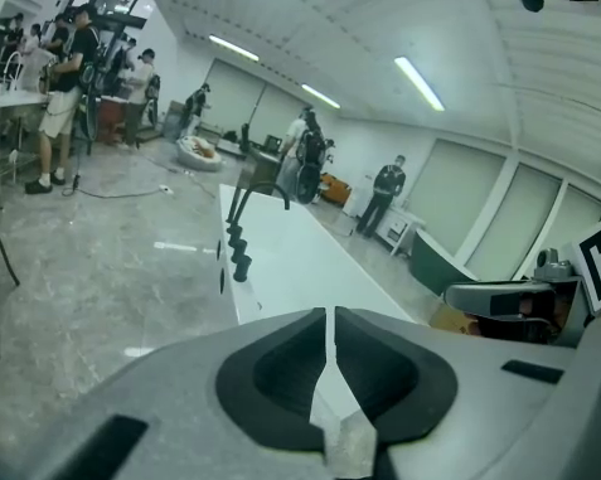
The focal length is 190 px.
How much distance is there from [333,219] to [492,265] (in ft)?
9.85

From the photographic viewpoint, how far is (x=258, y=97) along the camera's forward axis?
4919 mm

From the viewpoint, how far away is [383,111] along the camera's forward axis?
12.268 ft

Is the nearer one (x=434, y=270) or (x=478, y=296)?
(x=478, y=296)

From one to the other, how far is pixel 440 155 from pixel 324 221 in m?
2.78

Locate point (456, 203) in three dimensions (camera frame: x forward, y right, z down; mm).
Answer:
(2775, 2851, -609)

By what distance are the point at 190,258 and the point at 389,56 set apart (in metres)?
3.56

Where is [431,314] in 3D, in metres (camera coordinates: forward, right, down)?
(1.924, 1.524, 0.937)

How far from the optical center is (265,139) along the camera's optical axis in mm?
5555

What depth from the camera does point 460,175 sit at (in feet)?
8.86

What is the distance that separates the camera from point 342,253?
1162mm

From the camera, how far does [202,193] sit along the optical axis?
2.37m

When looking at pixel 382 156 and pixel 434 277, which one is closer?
pixel 434 277

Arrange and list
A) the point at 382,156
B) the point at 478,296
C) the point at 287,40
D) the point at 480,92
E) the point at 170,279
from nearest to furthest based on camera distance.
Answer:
the point at 478,296 → the point at 170,279 → the point at 480,92 → the point at 287,40 → the point at 382,156

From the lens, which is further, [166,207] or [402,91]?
[402,91]

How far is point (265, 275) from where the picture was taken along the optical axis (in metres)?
1.39

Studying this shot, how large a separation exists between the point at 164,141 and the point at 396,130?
222.05 inches

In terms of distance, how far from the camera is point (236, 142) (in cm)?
539.8

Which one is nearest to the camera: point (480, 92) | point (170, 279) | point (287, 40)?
point (170, 279)

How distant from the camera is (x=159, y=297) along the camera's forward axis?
99.7cm

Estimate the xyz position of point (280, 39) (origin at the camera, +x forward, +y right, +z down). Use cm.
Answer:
(254.5, -53.2, -382.6)

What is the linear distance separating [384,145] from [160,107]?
240.98 inches

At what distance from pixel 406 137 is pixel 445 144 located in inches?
38.26
